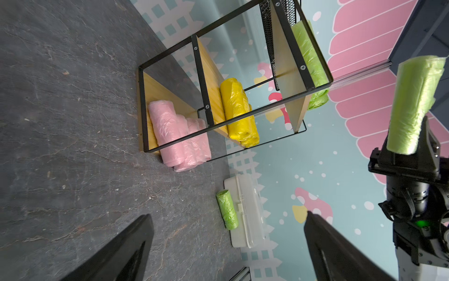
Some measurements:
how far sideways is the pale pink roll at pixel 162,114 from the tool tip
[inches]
Left 5.7 inches.
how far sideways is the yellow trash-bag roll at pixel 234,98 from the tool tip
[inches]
Right 0.7 inches.
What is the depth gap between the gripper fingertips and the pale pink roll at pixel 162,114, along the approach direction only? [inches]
Around 10.9 inches.
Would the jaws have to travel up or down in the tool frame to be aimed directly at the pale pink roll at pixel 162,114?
Down.
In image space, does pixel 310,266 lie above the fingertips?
No.
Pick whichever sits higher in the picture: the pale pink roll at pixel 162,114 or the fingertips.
The pale pink roll at pixel 162,114.
